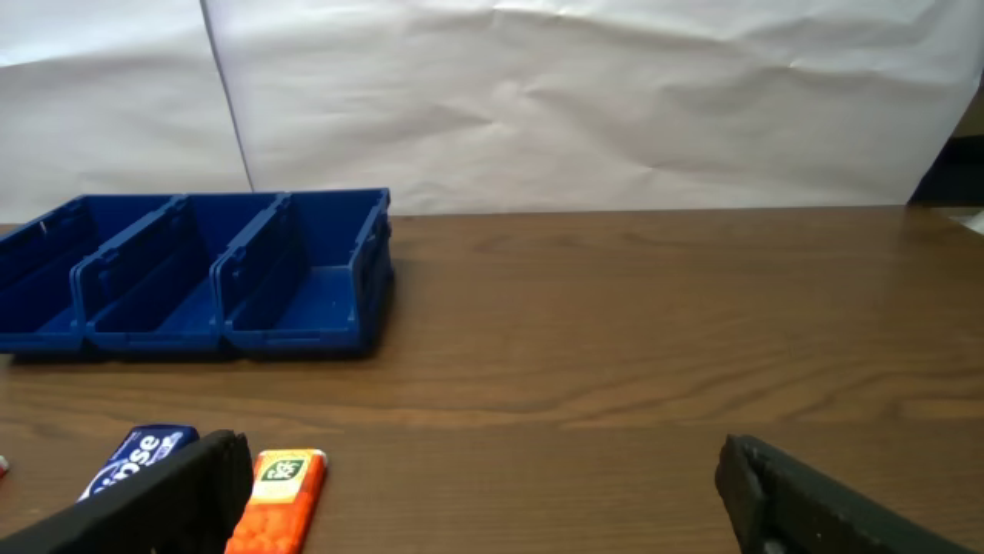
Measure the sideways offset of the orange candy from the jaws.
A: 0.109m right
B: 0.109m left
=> B
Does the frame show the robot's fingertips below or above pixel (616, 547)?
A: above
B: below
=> A
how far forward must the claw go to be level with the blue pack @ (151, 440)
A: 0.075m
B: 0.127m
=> B
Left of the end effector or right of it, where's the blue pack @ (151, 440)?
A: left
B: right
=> A
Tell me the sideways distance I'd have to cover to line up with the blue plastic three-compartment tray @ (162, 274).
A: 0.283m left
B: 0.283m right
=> A
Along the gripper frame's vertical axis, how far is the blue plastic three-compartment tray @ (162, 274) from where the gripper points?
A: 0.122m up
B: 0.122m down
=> B
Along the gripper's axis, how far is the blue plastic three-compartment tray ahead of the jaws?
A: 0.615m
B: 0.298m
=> B
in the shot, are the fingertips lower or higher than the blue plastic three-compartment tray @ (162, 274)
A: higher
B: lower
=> B
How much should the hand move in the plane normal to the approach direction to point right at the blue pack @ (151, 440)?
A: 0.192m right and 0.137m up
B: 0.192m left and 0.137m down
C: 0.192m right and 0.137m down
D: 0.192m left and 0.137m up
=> B
